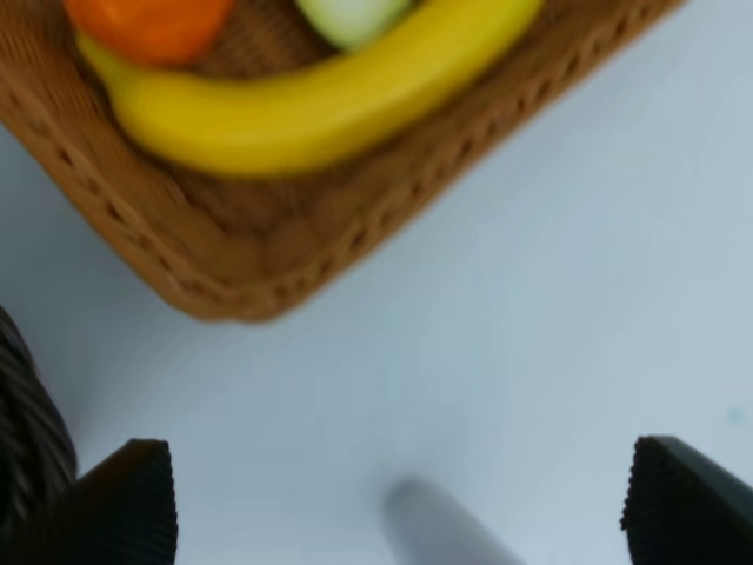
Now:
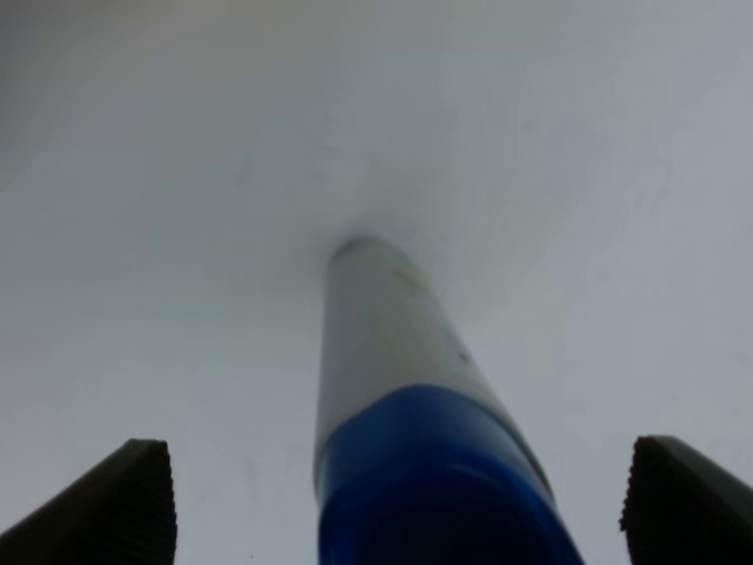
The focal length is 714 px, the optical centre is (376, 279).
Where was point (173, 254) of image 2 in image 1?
[267, 529]
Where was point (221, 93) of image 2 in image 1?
[309, 396]
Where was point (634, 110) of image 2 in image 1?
[620, 390]
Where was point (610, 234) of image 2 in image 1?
[617, 489]
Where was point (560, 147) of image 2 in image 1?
[569, 422]
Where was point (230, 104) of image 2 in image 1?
[315, 403]
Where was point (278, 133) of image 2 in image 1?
[352, 423]
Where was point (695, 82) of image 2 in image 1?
[662, 368]
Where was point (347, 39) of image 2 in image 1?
[402, 350]
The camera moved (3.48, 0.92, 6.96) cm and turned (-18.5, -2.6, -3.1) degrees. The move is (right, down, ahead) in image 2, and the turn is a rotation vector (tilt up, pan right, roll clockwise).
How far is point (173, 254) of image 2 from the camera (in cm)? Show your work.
In image 1: (267, 529)
Lens distortion: small
Without the rotation = (267, 529) rotated by (18.5, 2.6, 3.1) degrees = (299, 283)
Disparity in x = 299 - 173 = 126 px
Pixels from centre = 299 - 376 = -77 px
Depth = (focal length · move right - pixels from centre · move ahead) / disparity = (714 · 3.48 - (-77) · 6.96) / 126 = (2484.72 - (-535.92)) / 126 = 3020.64 / 126 = 24.0 cm
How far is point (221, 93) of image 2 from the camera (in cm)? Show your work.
In image 1: (309, 396)
Lens distortion: small
Without the rotation = (309, 396) rotated by (18.5, 2.6, 3.1) degrees = (342, 161)
Disparity in x = 342 - 221 = 121 px
Pixels from centre = 342 - 376 = -34 px
Depth = (focal length · move right - pixels from centre · move ahead) / disparity = (714 · 3.48 - (-34) · 6.96) / 121 = (2484.72 - (-236.64)) / 121 = 2721.36 / 121 = 22.5 cm
